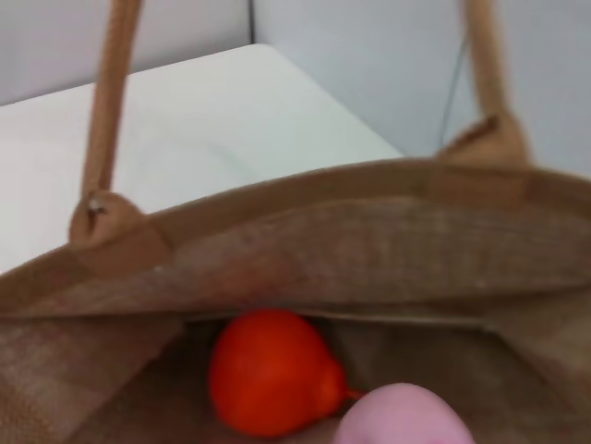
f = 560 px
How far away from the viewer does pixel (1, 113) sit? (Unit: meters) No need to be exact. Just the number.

0.67

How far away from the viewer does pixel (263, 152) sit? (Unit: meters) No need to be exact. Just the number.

0.63

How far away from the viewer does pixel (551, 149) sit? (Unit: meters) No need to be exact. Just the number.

0.45

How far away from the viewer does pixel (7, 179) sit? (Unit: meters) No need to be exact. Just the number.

0.58

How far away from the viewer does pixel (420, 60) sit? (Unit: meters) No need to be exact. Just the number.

0.55

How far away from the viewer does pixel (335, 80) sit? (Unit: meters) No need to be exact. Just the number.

0.70

